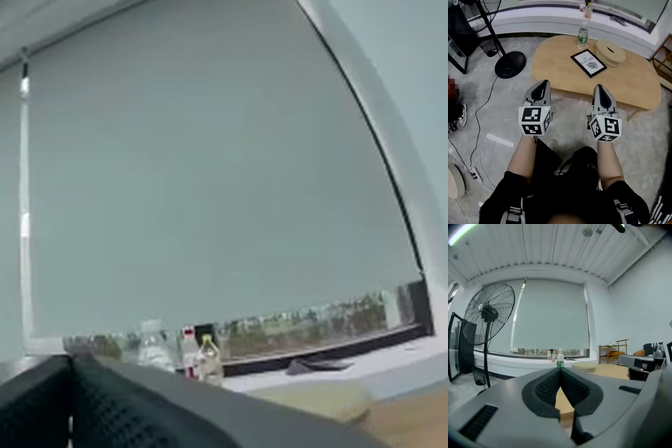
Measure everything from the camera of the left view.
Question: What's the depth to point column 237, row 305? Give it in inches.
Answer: 57.1 in.

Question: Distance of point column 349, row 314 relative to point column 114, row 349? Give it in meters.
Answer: 1.089 m.

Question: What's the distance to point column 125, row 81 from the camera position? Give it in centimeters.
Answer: 175.7 cm.

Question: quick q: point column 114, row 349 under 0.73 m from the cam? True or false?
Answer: False.

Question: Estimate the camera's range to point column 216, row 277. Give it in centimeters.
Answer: 147.9 cm.

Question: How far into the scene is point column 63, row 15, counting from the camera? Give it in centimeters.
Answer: 182.4 cm.

